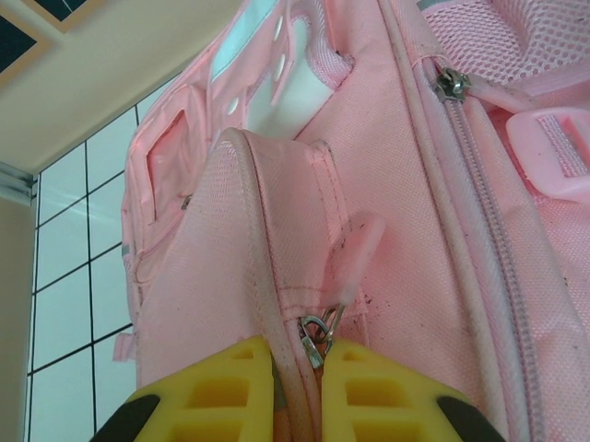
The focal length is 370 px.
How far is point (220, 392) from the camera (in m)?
0.07
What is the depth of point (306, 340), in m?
0.08
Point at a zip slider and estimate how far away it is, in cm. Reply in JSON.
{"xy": [452, 87], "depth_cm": 11.5}
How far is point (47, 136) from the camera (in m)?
0.55
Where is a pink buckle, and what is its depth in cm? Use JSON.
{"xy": [549, 138], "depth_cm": 12.6}
